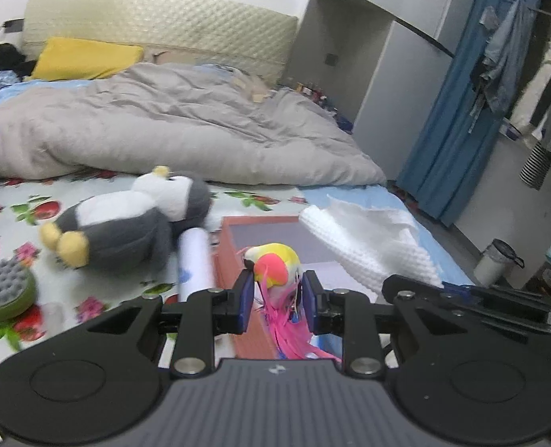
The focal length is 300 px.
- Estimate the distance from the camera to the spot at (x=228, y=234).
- Approx. 17.0 inches.
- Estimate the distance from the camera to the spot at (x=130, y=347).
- Approx. 2.4 inches.
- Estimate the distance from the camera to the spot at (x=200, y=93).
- Approx. 37.2 inches.
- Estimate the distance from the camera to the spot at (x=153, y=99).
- Approx. 35.0 inches.
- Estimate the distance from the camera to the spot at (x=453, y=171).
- Approx. 77.9 inches.
